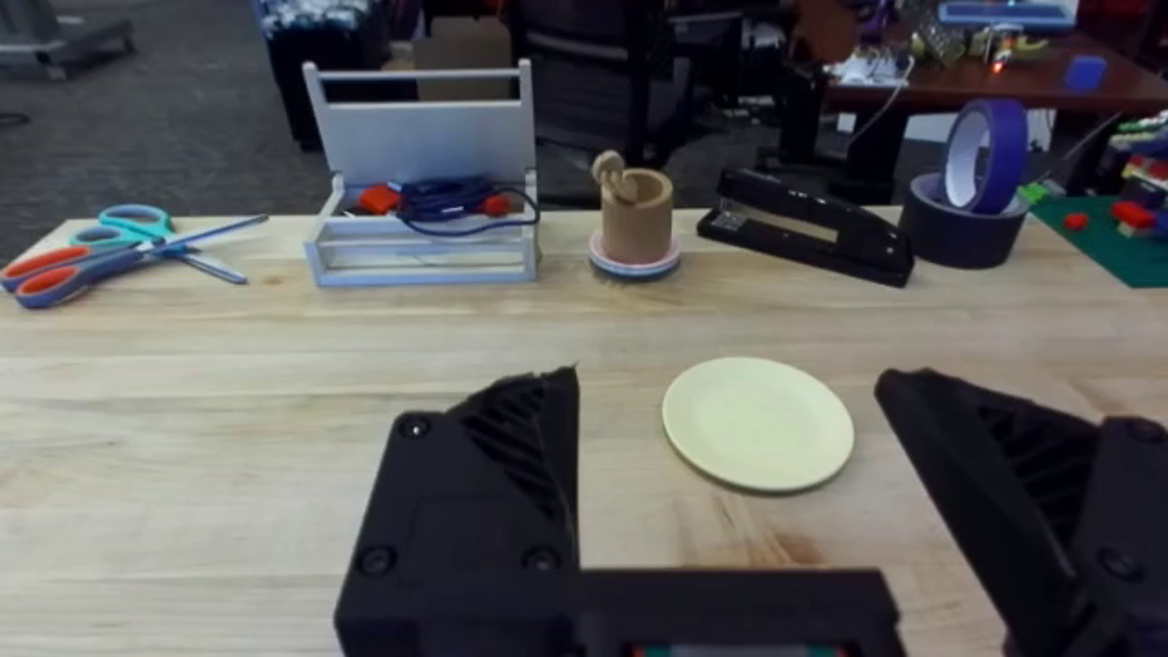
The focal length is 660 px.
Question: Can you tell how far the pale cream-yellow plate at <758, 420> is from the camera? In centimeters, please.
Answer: I'd estimate 41.7 centimeters.

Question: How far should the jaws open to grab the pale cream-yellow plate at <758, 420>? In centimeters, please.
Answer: Best guess: 11.6 centimeters.

